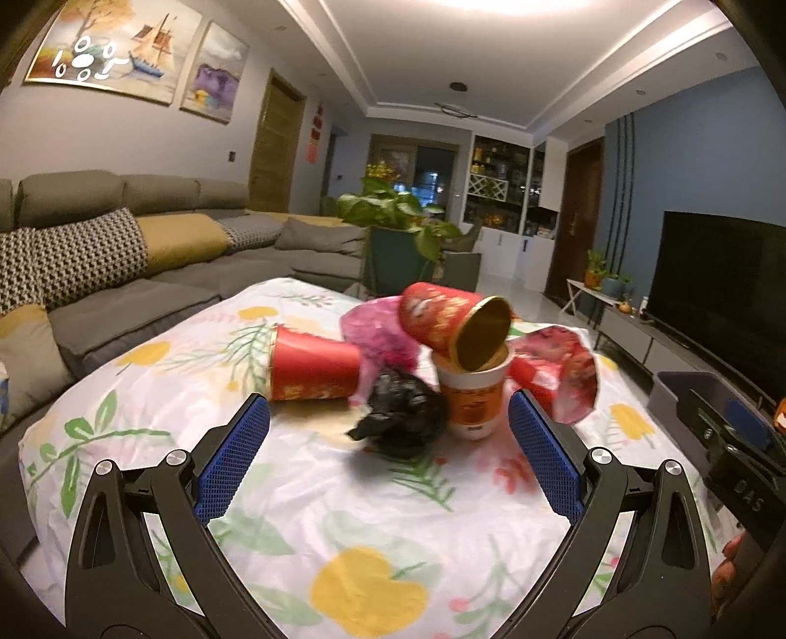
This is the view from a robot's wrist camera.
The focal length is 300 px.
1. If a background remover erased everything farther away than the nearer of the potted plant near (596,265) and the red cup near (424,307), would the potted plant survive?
no
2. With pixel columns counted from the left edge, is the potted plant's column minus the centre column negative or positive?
positive
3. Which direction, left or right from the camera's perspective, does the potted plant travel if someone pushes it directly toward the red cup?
left
